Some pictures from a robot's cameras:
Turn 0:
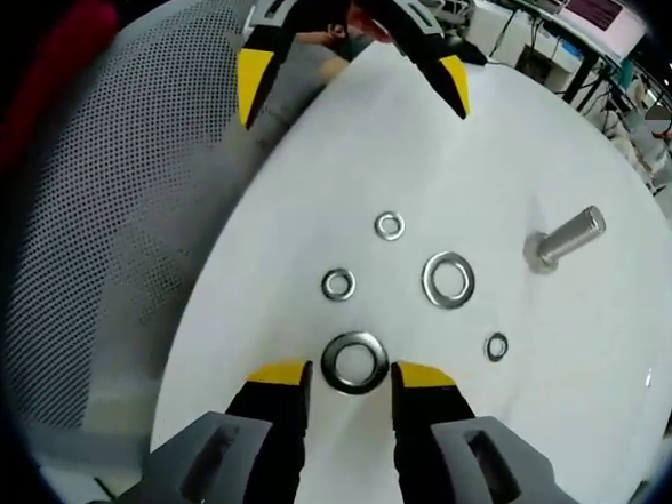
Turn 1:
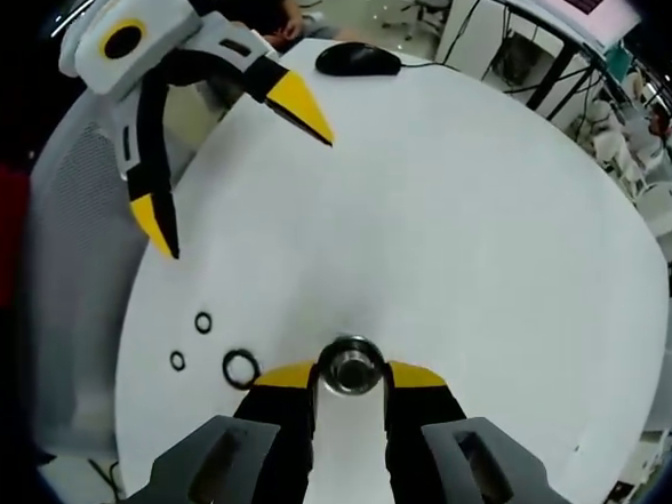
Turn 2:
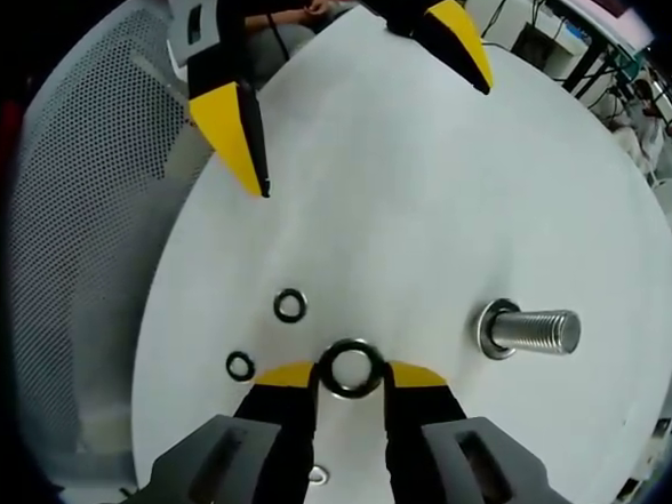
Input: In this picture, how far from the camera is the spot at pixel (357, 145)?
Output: 15.3 cm
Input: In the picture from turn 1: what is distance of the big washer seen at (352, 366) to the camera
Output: 12.3 cm
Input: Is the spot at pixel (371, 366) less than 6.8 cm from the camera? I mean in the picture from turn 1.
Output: no
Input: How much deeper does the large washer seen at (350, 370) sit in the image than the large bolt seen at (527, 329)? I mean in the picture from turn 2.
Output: 4.3 cm
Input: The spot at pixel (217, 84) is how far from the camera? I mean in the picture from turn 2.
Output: 6.7 cm
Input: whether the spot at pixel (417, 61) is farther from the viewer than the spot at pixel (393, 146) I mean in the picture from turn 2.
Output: yes
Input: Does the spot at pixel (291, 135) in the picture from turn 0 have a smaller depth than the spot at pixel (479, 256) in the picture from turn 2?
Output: no
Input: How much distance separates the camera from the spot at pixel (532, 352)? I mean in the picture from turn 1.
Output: 15.9 cm
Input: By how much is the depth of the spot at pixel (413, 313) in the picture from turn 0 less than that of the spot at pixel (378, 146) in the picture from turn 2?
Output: 2.0 cm
